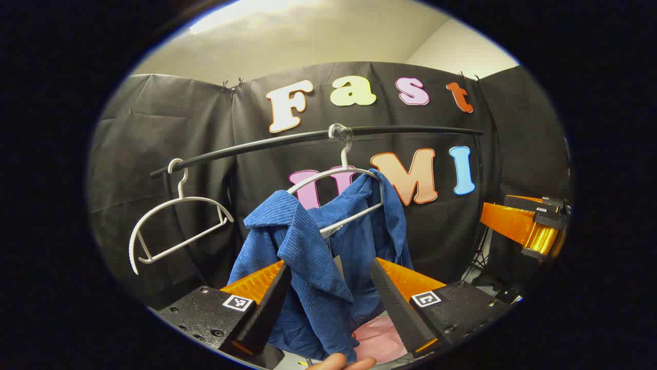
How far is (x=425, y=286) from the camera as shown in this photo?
0.245 feet

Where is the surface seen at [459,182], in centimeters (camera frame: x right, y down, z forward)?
(65.7, -3.2, 63.3)

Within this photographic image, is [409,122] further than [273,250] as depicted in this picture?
Yes

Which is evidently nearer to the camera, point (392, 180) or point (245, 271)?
point (245, 271)

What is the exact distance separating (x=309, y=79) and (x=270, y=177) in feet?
2.166

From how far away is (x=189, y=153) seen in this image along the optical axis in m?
0.540

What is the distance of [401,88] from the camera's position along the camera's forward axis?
26.44 inches

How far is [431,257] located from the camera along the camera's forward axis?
0.669 metres

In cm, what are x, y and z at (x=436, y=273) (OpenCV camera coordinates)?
(58.3, 52.4, 63.1)

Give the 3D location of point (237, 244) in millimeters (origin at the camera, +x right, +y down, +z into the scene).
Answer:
(-473, 335, 718)

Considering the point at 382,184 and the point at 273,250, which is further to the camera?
the point at 382,184

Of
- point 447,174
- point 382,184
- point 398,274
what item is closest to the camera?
point 398,274

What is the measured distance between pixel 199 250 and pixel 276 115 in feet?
2.739

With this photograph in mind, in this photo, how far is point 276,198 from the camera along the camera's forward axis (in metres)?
0.183

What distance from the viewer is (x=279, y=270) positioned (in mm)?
117

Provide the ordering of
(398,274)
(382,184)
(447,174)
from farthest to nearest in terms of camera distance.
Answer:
(447,174) > (382,184) > (398,274)

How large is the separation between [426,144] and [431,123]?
15.7 cm

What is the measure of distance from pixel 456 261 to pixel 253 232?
969 mm

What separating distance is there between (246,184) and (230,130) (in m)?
0.392

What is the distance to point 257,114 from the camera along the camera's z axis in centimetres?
78.4

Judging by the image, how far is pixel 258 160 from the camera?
0.780 meters

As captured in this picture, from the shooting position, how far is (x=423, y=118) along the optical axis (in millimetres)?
673

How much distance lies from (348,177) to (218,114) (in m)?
0.853
